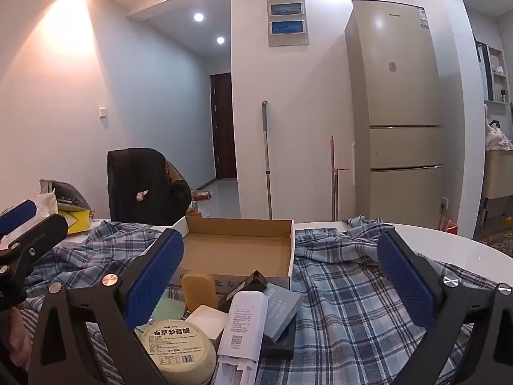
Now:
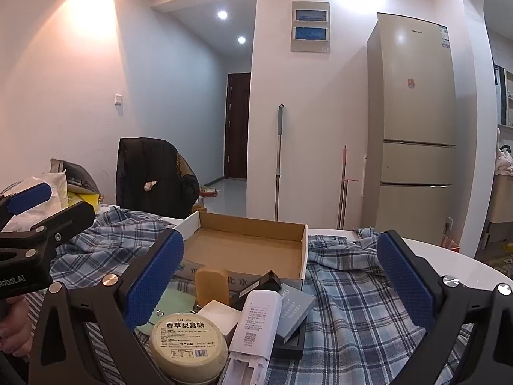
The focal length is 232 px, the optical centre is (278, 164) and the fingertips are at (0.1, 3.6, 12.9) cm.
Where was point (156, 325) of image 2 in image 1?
[144, 333]
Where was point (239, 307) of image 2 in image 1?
[226, 310]
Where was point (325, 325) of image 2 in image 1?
[316, 322]
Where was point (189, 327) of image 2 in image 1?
[175, 334]
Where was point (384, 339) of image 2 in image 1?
[379, 332]
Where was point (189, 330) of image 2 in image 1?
[175, 336]
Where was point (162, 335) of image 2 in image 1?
[150, 342]
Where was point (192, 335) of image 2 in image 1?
[179, 342]
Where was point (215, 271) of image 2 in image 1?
[200, 275]
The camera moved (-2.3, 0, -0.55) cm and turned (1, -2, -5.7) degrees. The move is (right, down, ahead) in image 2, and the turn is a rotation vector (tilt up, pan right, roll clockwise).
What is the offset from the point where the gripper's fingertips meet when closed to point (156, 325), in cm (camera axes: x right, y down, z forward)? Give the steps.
Match in image 1: (144, 333)
Lens distortion: too large to triangulate
Depth ≈ 15.0 cm
Right of the camera ≈ -11.1 cm
Down from the camera ≈ 14.7 cm
Offset = (right, down, depth) - fingertips = (-11.1, 14.7, 15.0) - (0.1, 3.6, 12.9) = (-11.2, 11.1, 2.1) cm
Between the fingers? no
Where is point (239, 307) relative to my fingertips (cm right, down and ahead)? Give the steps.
Match in image 1: (226, 310)
Lens distortion: too large to triangulate
Depth ≈ 23.7 cm
Right of the camera ≈ -4.7 cm
Down from the camera ≈ 17.3 cm
Offset = (right, down, depth) - fingertips = (-4.7, 17.3, 23.7) - (0.1, 3.6, 12.9) = (-4.8, 13.7, 10.8) cm
Between the fingers? no
